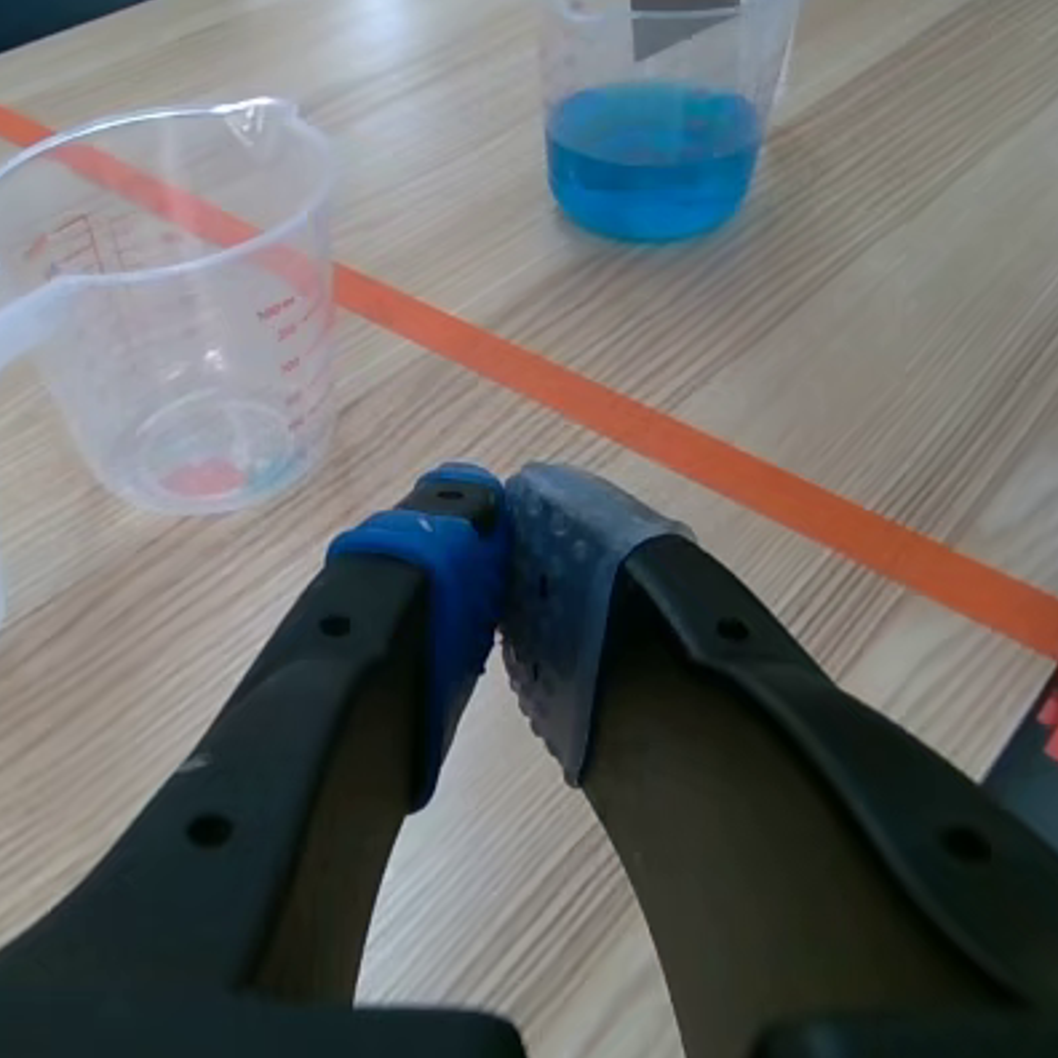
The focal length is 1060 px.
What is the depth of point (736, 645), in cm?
9.1
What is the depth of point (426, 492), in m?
0.13
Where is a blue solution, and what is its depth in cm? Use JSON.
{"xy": [650, 161], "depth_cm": 36.4}
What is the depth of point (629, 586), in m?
0.10
